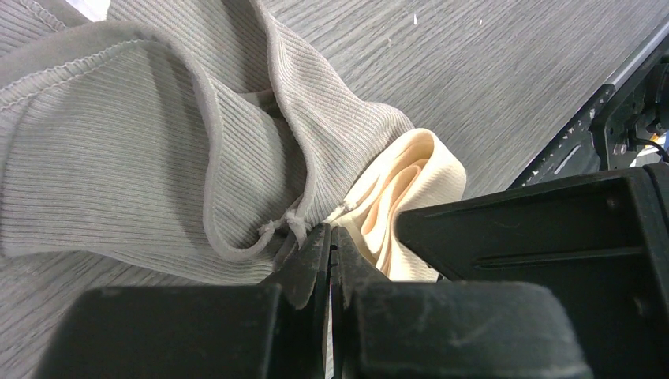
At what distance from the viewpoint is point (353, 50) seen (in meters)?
0.150

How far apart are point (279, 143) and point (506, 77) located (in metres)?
0.161

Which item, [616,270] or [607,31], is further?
[607,31]

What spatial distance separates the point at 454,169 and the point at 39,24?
5.91 inches

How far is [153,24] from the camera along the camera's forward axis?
108 mm

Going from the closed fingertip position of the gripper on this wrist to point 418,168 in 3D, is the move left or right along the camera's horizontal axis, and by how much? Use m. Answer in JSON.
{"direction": "right", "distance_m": 0.039}

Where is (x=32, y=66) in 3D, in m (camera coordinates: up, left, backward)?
(0.033, 0.081, -0.090)

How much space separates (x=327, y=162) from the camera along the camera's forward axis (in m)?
0.131

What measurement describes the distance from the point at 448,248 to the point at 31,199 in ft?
0.445

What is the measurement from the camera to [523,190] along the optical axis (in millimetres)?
118

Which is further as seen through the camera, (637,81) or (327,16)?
(637,81)

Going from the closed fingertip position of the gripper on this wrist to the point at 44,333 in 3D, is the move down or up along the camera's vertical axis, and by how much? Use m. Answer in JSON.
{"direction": "down", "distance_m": 0.028}

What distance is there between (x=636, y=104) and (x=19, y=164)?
413 mm

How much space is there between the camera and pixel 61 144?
0.314ft

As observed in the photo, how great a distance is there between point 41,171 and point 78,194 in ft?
0.035

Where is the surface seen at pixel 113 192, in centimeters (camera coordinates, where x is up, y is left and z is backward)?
(0.0, 6.7, -10.3)

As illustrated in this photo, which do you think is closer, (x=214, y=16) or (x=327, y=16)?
(x=214, y=16)

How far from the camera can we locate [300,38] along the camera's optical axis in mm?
129

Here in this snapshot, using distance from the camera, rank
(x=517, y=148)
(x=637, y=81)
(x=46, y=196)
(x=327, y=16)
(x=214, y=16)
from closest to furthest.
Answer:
(x=46, y=196), (x=214, y=16), (x=327, y=16), (x=517, y=148), (x=637, y=81)

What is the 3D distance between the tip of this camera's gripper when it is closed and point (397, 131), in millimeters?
54

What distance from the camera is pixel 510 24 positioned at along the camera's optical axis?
203 millimetres

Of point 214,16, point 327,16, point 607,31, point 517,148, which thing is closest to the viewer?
point 214,16

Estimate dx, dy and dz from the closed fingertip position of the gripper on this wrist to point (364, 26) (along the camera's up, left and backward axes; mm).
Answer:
(91, -16, -1)

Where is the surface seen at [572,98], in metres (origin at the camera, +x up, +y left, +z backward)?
(0.071, -0.181, -0.257)

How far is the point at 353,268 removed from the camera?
0.304 ft

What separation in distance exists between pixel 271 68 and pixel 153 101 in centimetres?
4.0

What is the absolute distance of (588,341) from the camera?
101mm
